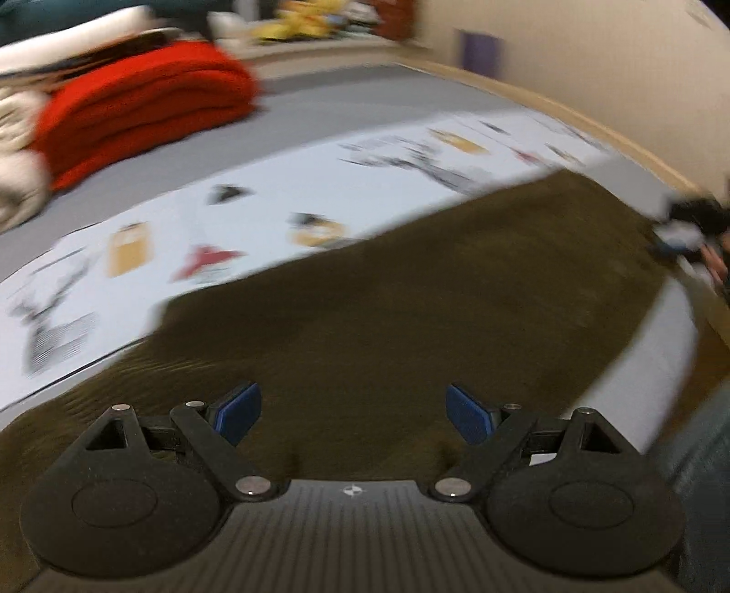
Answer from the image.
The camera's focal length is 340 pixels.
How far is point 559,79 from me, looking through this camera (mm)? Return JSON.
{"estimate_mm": 1029}

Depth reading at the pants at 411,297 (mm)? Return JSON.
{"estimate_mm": 284}

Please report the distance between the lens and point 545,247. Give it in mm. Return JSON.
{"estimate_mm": 357}

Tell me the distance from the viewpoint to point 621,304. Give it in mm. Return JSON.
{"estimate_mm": 297}

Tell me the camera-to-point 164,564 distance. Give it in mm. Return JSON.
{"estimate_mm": 34}

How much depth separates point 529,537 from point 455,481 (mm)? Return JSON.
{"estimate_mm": 20}

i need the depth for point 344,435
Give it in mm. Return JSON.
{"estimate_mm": 207}

